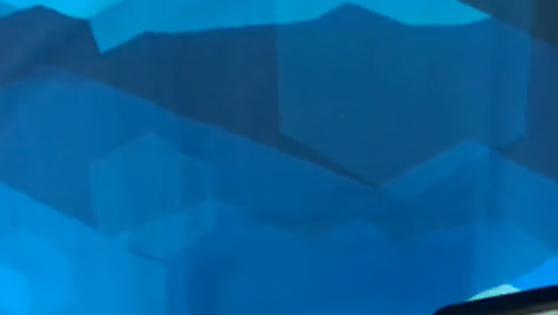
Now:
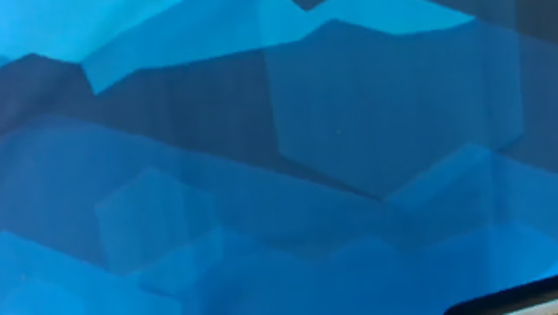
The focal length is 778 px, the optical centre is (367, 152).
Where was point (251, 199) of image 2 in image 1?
[247, 174]
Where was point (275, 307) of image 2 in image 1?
[260, 282]
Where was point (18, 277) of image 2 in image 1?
[4, 228]
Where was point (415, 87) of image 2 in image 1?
[423, 79]
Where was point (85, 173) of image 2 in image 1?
[82, 132]
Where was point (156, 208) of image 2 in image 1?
[151, 173]
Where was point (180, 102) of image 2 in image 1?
[186, 70]
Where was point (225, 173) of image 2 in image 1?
[224, 146]
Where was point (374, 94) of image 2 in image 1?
[381, 82]
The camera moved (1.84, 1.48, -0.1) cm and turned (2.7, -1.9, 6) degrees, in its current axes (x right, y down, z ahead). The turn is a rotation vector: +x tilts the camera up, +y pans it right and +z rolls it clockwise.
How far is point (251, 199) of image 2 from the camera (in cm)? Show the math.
Match in image 1: (247, 174)
Lens distortion: small
With the camera's turn undone = (247, 174) rotated by (-2.7, 1.9, -6) degrees = (278, 222)
Shift in x = 278 - 251 = 27 px
Pixels from centre = 278 - 367 = -89 px
Depth = (focal length * move right - pixels from centre * move ahead) / shift = (778 * 1.84 - (-89) * (-0.1)) / 27 = (1431.52 - 8.9) / 27 = 1422.62 / 27 = 52.7 cm
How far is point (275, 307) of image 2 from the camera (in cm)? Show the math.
Match in image 1: (260, 282)
Lens distortion: small
With the camera's turn undone = (260, 282) rotated by (-2.7, 1.9, -6) degrees = (301, 329)
Shift in x = 301 - 275 = 26 px
Pixels from centre = 301 - 367 = -66 px
Depth = (focal length * move right - pixels from centre * move ahead) / shift = (778 * 1.84 - (-66) * (-0.1)) / 26 = (1431.52 - 6.6) / 26 = 1424.92 / 26 = 54.8 cm
